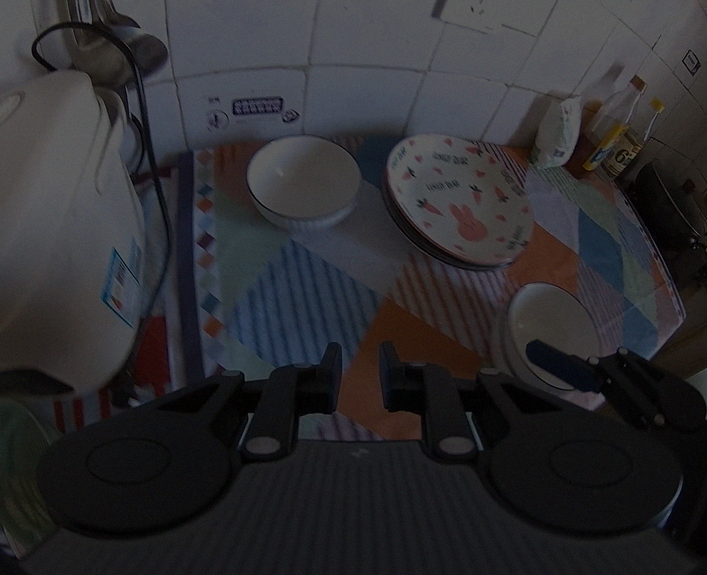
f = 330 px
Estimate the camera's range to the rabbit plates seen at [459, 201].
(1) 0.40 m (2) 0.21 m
1

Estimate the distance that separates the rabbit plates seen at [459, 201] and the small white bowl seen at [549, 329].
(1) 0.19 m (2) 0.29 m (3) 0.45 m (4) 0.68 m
1

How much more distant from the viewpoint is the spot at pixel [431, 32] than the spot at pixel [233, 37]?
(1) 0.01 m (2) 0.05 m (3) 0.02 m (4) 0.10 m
2

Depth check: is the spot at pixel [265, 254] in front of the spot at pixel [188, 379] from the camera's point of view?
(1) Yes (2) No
2

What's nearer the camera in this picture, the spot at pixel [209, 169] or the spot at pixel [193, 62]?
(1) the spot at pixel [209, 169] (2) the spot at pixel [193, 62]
2

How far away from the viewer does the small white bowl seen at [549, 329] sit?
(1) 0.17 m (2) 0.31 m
2

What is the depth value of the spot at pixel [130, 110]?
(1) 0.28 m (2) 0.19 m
1

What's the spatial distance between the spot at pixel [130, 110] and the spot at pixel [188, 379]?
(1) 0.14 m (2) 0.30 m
2

